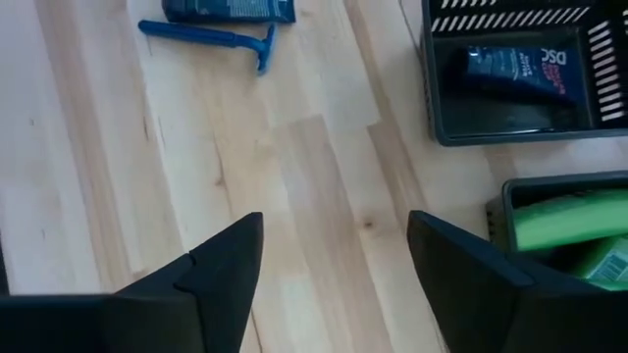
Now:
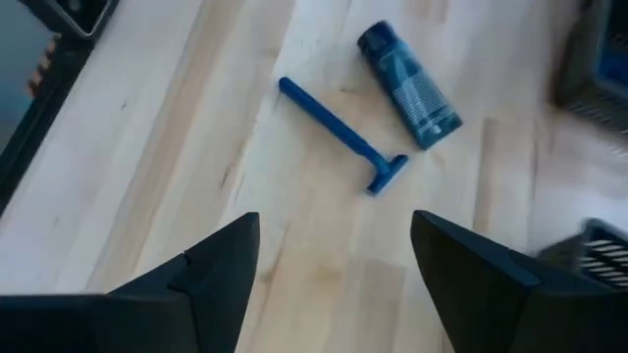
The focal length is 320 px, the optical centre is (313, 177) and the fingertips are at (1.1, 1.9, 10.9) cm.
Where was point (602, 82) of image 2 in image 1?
out of view
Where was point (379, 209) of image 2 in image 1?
[275, 80]
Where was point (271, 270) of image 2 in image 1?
[220, 175]
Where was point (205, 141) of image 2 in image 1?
[114, 111]
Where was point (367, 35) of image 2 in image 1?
out of view
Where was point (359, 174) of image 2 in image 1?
[247, 62]
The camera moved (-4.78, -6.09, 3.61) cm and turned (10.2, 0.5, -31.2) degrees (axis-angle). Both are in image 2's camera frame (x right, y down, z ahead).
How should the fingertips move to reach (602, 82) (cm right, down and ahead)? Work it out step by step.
Match in image 1: out of view, so can't triangulate
Estimated depth ~ 22.6 cm
Right of the camera ~ 20.7 cm
Down from the camera ~ -6.8 cm
From the fingertips = (right, down, depth) - fingertips = (20.7, -6.8, 22.6) - (1.1, 1.9, 10.9) = (19.6, -8.7, 11.7) cm
Between the fingers? no
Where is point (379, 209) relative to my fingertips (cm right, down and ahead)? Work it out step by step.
Match in image 1: (275, 80)
Lens distortion: small
Without the rotation = (275, 80) rotated by (-10.2, -0.5, 31.2) degrees = (313, 131)
Shift in y = 131 - 209 = -78 px
Pixels from centre = 131 - 177 = -46 px
Depth = (focal length * move down - pixels from centre * move ahead) / shift = (320 * (-6.09) - (-46) * 3.61) / (-78) = (-1948.8 - (-166.06)) / (-78) = -1782.74 / (-78) = 22.9 cm
Right of the camera = (x - centre x) * depth / focal length = (379 - 313) * 22.9 / 320 = 4.7 cm
Down from the camera = (y - centre y) * depth / focal length = (209 - 177) * 22.9 / 320 = 2.3 cm
From the fingertips = (right, down, depth) - fingertips = (4.7, 2.3, 22.9) - (1.1, 1.9, 10.9) = (3.6, 0.4, 12.0) cm
Between the fingers? no
